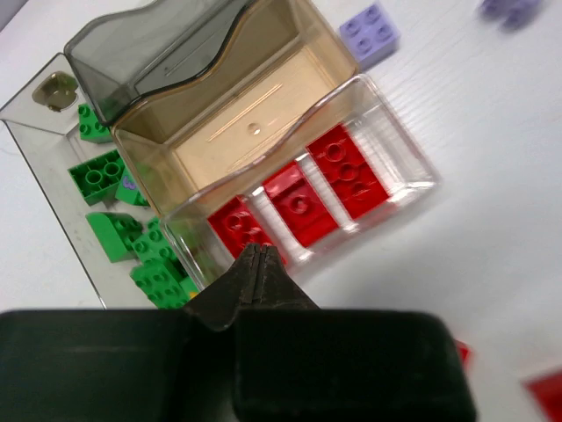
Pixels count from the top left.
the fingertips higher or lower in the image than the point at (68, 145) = Lower.
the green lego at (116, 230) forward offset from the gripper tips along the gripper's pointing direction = 86 mm.
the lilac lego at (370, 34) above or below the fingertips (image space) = Above.
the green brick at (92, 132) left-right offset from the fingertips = Left 157 mm.
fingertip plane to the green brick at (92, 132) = 165 mm.
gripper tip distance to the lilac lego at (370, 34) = 189 mm.
